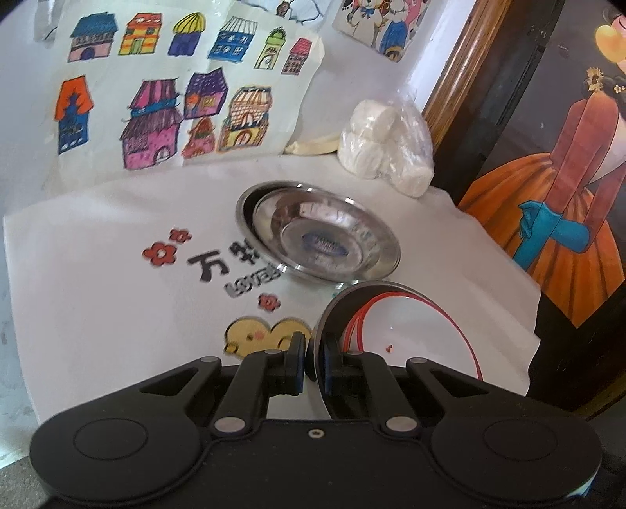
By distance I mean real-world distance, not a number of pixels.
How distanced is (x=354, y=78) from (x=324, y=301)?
433mm

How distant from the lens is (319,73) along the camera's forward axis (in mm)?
393

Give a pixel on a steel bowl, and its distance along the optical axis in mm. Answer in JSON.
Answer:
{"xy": [333, 313], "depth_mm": 150}

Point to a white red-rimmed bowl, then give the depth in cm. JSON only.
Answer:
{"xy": [407, 336], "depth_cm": 17.7}

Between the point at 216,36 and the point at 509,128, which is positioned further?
the point at 509,128

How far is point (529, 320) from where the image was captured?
390 millimetres

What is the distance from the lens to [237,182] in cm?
35.4

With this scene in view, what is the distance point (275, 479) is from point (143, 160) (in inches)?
14.16

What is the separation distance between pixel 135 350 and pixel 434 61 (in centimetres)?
77.3

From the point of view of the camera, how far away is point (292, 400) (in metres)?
0.187

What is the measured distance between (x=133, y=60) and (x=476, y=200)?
90.4 centimetres

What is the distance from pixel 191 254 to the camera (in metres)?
0.246

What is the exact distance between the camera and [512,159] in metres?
0.664

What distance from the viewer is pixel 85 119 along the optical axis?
0.196m

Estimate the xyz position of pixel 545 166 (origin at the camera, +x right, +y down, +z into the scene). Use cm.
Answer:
(65.4, -29.3, 60.2)

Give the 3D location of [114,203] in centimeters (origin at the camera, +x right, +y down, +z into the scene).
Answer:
(-21.0, -6.9, 24.7)

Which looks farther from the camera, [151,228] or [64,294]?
[151,228]

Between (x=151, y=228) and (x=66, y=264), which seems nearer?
(x=66, y=264)

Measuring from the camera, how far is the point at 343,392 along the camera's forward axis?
99 mm

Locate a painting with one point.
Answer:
(567, 188)
